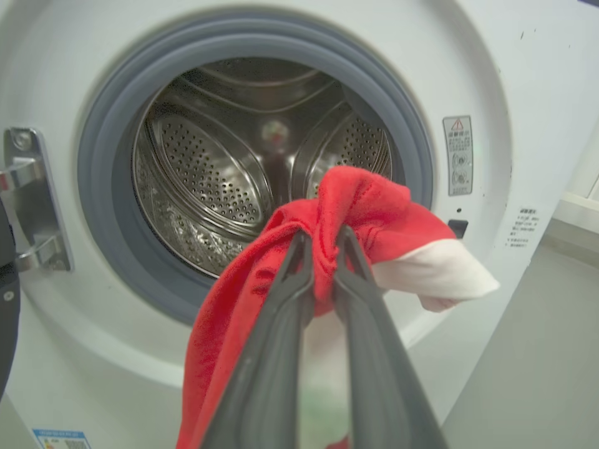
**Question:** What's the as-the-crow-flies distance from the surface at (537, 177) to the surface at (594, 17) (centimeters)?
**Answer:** 14.0

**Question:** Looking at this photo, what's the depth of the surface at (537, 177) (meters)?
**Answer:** 0.278

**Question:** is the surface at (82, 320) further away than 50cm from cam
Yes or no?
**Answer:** no

